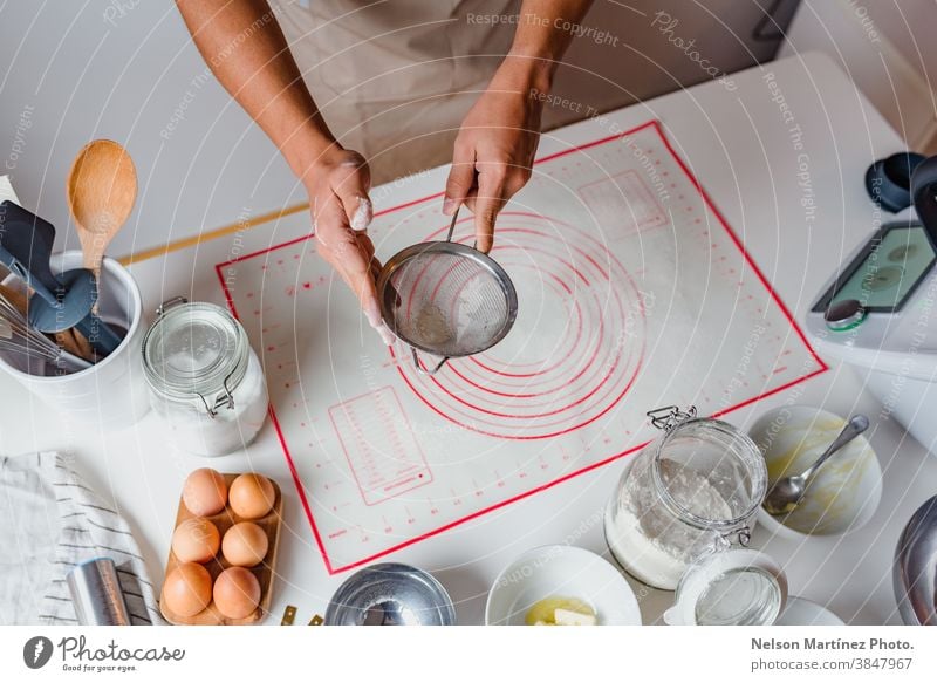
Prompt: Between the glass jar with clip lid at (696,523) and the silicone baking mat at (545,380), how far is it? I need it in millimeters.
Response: 258 mm.

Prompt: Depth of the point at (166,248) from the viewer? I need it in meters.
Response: 1.148 m.

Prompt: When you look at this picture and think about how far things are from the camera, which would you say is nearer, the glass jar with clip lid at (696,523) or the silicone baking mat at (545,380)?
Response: The glass jar with clip lid.

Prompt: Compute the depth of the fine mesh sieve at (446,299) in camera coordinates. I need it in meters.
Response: 1.092 m.

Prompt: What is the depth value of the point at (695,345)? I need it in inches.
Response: 45.0 in.

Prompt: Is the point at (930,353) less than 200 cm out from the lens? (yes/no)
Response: Yes.

